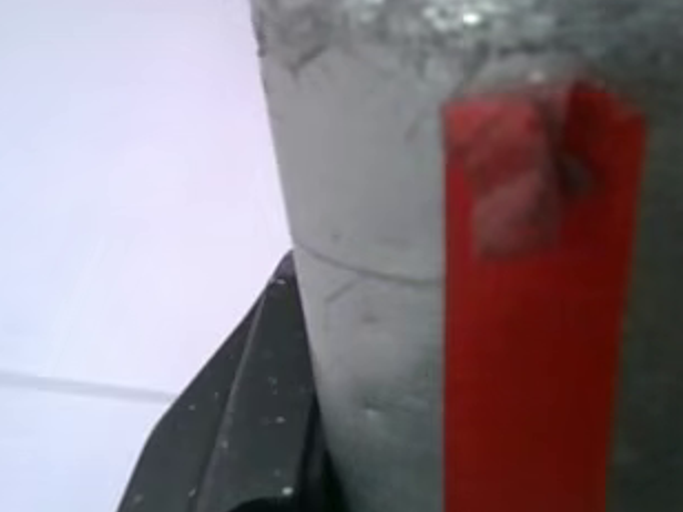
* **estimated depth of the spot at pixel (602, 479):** 56 mm.
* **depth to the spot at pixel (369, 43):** 54 mm.
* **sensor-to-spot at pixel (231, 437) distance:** 67 mm.
